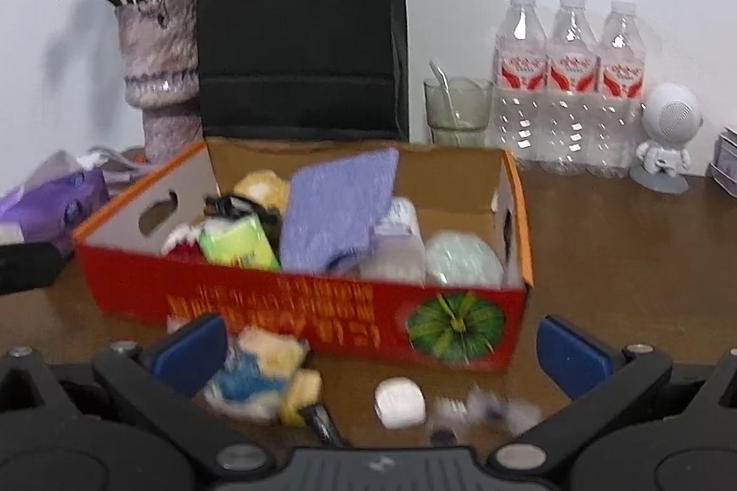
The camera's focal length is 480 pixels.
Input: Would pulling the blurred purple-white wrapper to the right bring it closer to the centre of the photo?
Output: no
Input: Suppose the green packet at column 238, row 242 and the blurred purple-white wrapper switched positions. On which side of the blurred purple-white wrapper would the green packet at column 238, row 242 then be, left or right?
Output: right
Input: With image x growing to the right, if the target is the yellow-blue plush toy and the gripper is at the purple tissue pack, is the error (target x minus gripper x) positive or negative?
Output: positive
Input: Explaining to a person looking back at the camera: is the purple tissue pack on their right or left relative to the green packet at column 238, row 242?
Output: right
